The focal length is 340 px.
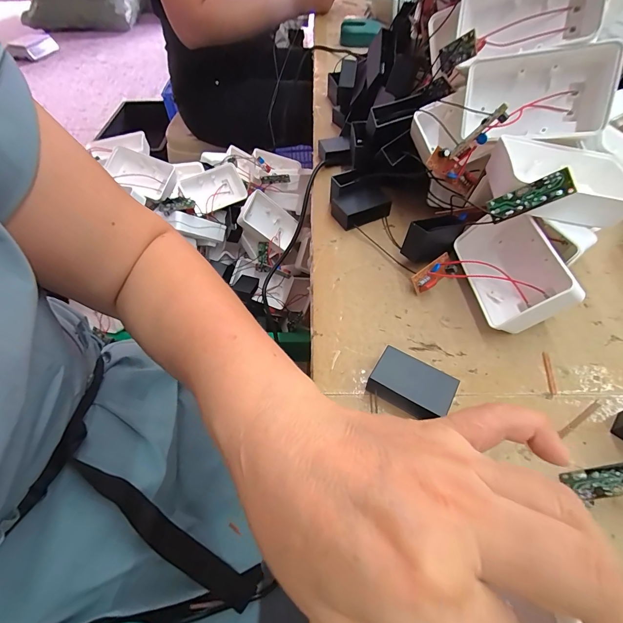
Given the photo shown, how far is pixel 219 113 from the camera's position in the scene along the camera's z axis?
906 millimetres

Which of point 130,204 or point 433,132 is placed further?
point 433,132

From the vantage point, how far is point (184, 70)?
0.87m

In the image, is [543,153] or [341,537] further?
[543,153]

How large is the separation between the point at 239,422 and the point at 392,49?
0.39 metres

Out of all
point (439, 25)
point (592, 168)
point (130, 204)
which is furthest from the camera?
point (439, 25)

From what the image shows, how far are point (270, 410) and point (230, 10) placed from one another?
36.14 inches

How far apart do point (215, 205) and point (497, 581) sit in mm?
517

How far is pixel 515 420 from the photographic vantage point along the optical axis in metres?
0.14

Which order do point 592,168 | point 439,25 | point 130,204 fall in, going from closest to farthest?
point 130,204 < point 592,168 < point 439,25

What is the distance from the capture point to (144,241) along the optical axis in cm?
22.8

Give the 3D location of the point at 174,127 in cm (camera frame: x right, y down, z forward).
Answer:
(-41.5, -55.6, 102.7)

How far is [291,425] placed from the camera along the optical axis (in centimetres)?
13.5

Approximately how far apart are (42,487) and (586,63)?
19.17 inches

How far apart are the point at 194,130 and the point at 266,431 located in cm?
106.7

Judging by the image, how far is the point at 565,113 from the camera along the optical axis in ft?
0.82

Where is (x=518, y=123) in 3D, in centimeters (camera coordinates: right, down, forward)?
(14.6, -13.3, 24.1)

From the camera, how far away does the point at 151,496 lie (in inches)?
11.77

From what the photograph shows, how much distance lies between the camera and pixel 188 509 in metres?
0.35

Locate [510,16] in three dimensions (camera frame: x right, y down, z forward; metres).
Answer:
(0.148, -0.219, 0.252)

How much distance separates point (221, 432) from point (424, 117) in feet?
0.90

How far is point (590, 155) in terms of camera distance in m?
0.25

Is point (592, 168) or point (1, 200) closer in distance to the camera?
point (1, 200)
